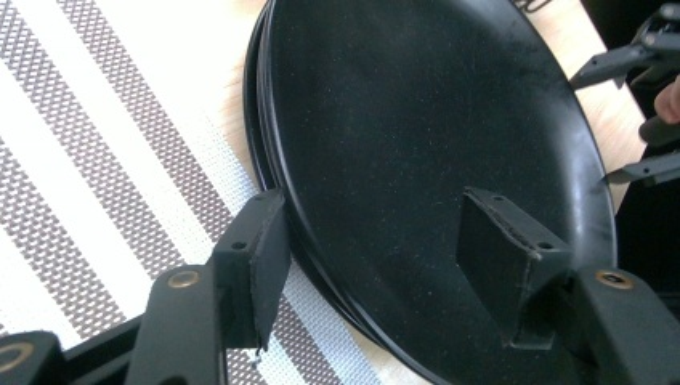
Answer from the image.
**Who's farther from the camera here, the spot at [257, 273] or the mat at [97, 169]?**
The mat at [97, 169], it's more distant.

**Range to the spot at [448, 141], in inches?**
The spot at [448, 141] sits about 7.1 inches away.

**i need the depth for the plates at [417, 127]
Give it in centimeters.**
Close to 17.2 centimeters.

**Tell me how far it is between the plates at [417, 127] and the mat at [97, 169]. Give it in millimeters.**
Estimated: 134 millimeters.

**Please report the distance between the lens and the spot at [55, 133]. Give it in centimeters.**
10.9 centimeters, roughly.

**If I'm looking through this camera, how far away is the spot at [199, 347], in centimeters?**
Roughly 4.8 centimeters.

